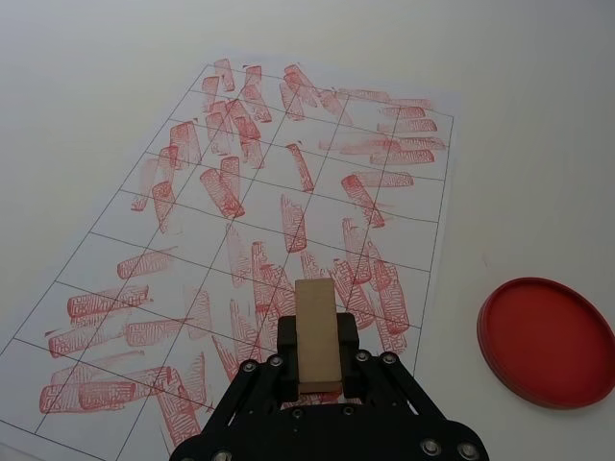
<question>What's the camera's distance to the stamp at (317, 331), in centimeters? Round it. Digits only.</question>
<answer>16</answer>
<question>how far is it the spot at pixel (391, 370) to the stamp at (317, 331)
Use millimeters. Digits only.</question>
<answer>33</answer>
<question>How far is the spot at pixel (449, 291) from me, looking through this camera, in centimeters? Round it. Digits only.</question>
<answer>21</answer>
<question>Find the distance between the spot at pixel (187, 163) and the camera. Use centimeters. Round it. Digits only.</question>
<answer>24</answer>
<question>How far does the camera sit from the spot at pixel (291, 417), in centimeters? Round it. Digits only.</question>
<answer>11</answer>
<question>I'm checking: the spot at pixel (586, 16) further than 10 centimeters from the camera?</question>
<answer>yep</answer>
